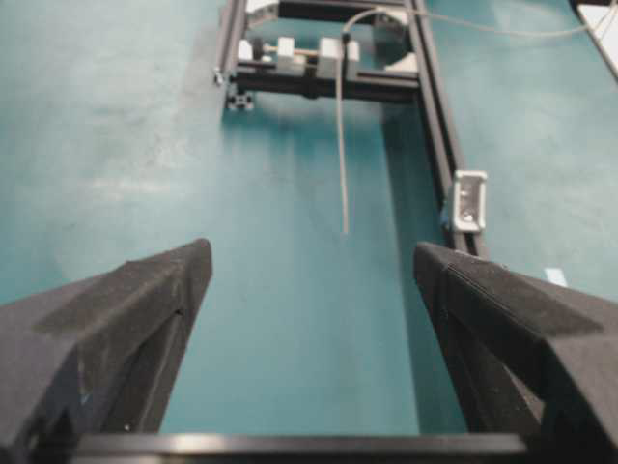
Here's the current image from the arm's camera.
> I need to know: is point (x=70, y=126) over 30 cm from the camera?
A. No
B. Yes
B.
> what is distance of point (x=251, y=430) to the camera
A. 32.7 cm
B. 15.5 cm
A.
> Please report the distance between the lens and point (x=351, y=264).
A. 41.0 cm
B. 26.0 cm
A.
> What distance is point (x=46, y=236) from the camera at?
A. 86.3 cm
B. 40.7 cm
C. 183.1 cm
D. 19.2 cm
B.
